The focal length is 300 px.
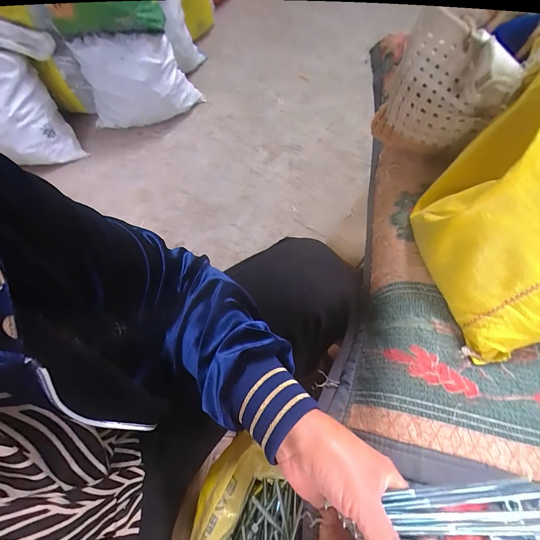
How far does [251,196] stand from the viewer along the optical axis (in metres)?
1.07

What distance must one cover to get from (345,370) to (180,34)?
4.177 feet

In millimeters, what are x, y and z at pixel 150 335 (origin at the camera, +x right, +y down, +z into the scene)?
(-115, 63, 288)

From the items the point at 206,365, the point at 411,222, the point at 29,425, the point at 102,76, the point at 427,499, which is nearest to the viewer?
the point at 29,425

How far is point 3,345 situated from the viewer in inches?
5.59

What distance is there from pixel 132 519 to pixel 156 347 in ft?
0.54

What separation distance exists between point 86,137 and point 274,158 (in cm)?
71.0

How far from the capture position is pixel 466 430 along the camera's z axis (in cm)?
27.9

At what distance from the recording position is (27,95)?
0.96 metres

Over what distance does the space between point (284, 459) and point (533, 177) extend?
12.49 inches

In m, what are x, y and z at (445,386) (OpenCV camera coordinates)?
(0.170, 0.113, 0.290)

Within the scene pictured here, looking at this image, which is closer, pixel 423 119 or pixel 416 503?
pixel 416 503

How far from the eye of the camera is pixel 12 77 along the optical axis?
35.87 inches

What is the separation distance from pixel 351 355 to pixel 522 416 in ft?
0.55

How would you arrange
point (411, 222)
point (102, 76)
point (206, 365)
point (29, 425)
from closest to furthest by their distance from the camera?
1. point (29, 425)
2. point (206, 365)
3. point (411, 222)
4. point (102, 76)

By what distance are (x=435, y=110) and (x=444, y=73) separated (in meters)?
0.04

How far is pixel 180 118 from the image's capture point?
1.12 m

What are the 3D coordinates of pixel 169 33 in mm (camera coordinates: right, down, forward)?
(-363, -856, 1084)

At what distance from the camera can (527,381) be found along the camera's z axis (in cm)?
30.3

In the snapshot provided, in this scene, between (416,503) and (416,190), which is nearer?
(416,503)

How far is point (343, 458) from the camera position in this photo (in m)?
0.22

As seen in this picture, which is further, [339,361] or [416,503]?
[339,361]

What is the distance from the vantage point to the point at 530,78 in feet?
1.01
